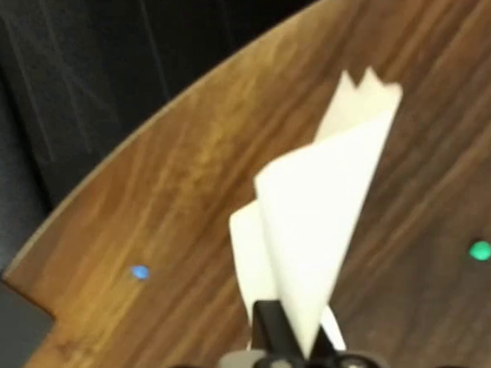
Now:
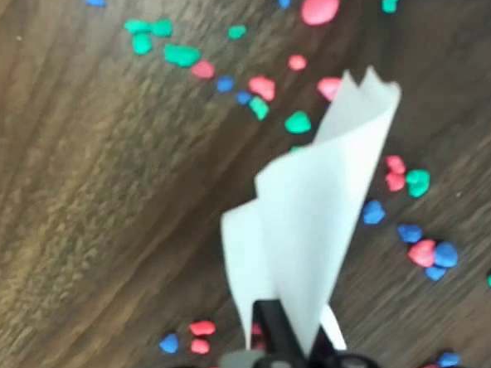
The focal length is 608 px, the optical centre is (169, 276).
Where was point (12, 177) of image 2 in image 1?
[476, 310]
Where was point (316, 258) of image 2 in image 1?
moved
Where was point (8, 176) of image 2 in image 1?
[471, 309]
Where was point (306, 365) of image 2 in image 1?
on the gripper
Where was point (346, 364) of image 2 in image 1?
on the gripper
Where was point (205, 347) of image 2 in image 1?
out of view
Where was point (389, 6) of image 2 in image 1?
out of view
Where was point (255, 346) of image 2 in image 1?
on the gripper
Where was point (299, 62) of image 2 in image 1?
out of view
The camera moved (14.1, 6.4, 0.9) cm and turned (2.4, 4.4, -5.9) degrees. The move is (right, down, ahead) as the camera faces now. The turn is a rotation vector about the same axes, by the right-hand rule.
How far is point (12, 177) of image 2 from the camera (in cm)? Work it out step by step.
Match in image 1: (476, 310)
Lens distortion: small
Without the rotation = (476, 310) rotated by (-2.4, -4.4, 5.9) degrees = (415, 362)
Parallax in x = 415 - 12 = 403 px
Pixels from centre = 415 - 169 = 246 px
Depth = (focal length * move right - pixels from centre * move ahead) / parallax = (608 * 14.1 - 246 * 0.9) / 403 = (8572.8 - 221.4) / 403 = 8351.4 / 403 = 20.7 cm
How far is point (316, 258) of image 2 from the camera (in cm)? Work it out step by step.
Match in image 1: it moved, so can't triangulate
Depth ≈ 15.6 cm
